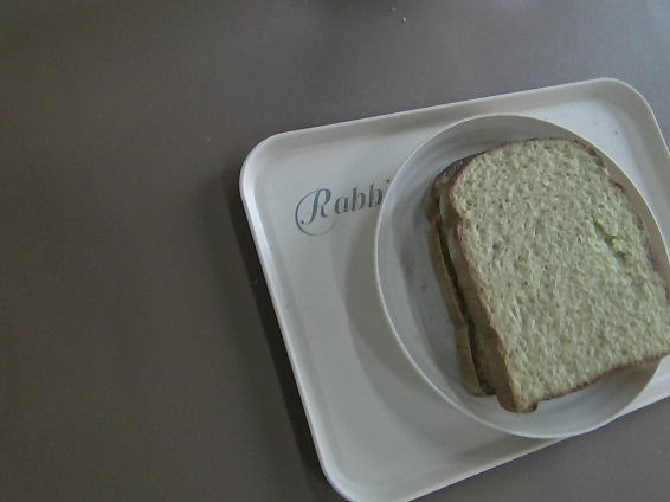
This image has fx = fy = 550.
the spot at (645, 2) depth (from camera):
448 millimetres
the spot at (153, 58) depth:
328 millimetres
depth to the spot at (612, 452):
348 millimetres
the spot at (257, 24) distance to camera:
352 millimetres
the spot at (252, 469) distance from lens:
290 millimetres
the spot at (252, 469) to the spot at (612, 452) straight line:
226 millimetres
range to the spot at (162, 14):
336 millimetres
